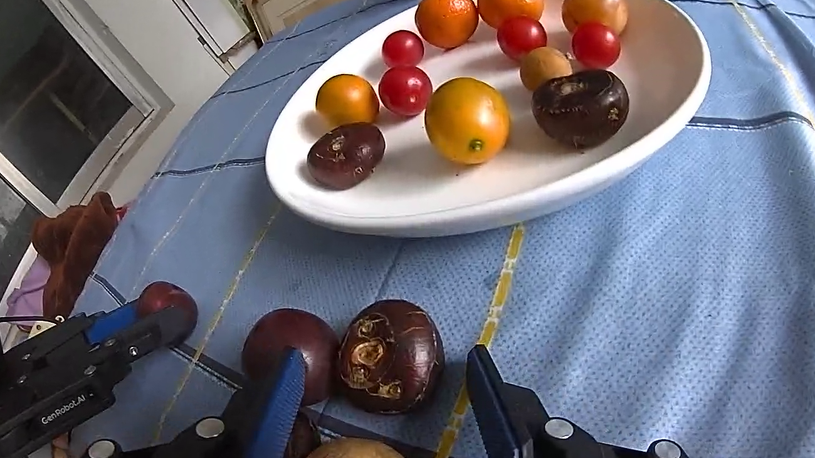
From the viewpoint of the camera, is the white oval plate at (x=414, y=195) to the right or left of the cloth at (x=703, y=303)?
left

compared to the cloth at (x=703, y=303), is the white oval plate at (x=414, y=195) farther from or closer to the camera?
farther

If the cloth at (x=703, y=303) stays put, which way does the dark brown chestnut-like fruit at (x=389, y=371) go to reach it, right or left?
right

